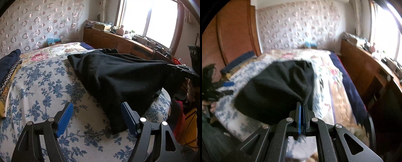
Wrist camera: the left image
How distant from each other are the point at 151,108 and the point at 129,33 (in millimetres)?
1653

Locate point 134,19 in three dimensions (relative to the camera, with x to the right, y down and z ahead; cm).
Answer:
(77.2, -139.1, 130.9)

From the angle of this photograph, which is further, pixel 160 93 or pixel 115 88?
pixel 160 93

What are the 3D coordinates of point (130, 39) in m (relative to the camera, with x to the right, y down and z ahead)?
(0.570, -0.774, 1.286)

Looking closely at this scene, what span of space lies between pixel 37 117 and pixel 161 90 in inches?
16.80

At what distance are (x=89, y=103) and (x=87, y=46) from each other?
128.5 centimetres

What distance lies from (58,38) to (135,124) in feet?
7.040

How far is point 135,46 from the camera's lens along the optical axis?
3.827 ft

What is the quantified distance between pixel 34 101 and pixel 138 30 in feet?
6.411

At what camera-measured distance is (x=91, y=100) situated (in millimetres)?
194

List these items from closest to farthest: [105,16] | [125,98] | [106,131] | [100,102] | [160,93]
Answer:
[106,131] < [125,98] < [100,102] < [160,93] < [105,16]

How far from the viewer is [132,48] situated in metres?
1.209

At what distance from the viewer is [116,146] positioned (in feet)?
0.379

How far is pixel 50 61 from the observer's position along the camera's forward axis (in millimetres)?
304

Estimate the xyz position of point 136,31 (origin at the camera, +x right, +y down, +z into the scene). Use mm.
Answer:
(804, -1081, 1422)

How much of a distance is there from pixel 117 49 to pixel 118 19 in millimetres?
909

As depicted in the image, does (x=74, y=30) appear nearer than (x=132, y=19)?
No

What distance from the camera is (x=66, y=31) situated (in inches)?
63.70

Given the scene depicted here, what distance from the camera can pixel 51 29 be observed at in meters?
1.361

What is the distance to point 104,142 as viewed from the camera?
122 mm

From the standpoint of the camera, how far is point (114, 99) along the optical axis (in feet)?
0.523

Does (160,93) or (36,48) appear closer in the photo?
(160,93)

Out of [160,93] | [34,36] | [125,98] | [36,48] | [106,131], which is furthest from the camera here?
[36,48]
